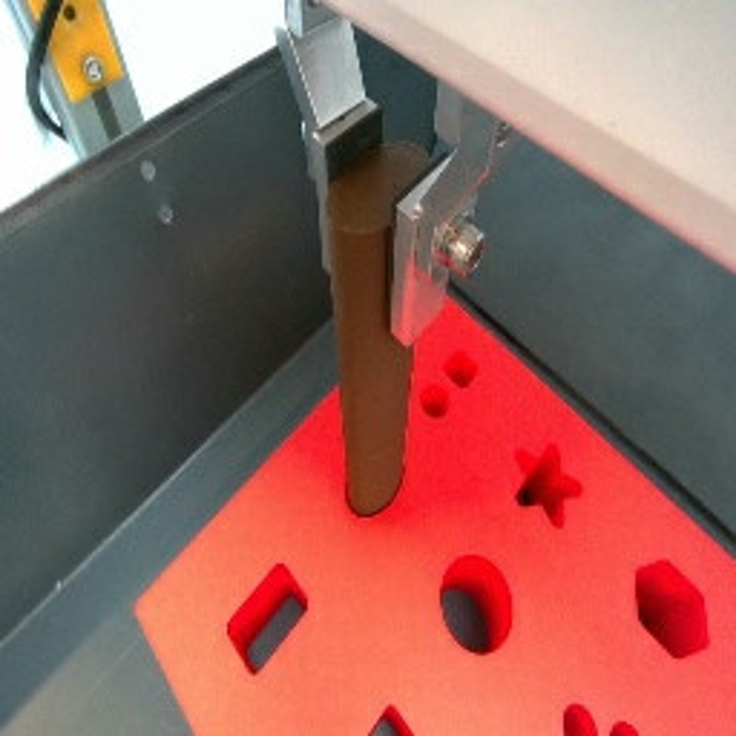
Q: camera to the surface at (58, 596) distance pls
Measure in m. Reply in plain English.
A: 0.264 meters or so.
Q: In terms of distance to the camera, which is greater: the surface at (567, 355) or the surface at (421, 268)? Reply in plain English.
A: The more distant is the surface at (567, 355).
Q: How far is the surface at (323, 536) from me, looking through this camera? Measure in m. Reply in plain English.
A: The surface at (323, 536) sits about 0.232 meters away.
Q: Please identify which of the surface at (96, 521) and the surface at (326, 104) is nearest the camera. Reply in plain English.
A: The nearer one is the surface at (326, 104).
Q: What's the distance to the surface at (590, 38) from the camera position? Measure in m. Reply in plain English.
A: The surface at (590, 38) sits about 0.063 meters away.
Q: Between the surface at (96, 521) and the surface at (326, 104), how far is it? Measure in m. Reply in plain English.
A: Around 0.245 meters, point to point.
